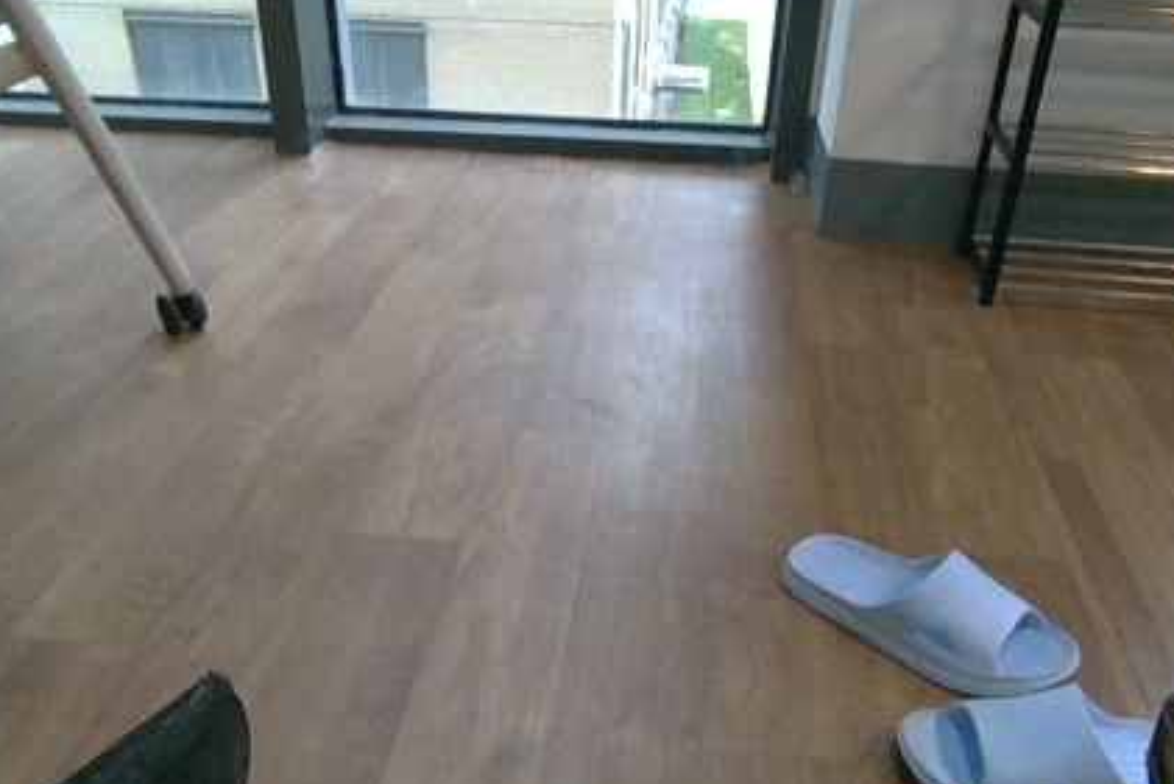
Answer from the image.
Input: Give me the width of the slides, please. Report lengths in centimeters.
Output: The width of the slides is 9.6 centimetres.
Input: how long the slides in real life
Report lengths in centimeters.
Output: The true length of the slides, not its pixel size, is 22.5 centimetres.
